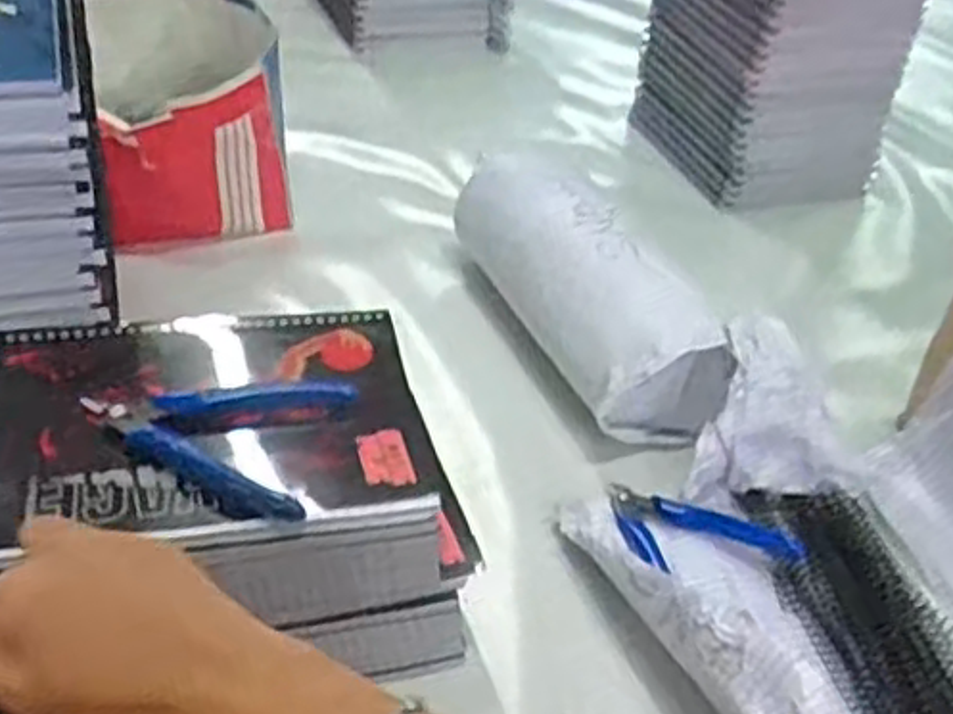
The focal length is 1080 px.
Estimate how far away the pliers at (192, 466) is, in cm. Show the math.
Opposite edges: (80, 403), (357, 392)
Physical size across the line of sight ≈ 13.2 cm
Size in the image = √((357 − 80)² + (403 − 392)²) = 277 px
Distance = focal length × physical size ÷ size in the image = 1080 × 13.2 ÷ 277 = 51.5 cm
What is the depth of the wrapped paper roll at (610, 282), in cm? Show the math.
Opposite edges: (490, 157), (699, 433)
Physical size across the line of sight ≈ 24.3 cm
Size in the image = √((699 − 490)² + (433 − 157)²) = 346 px
Distance = focal length × physical size ÷ size in the image = 1080 × 24.3 ÷ 346 = 75.8 cm
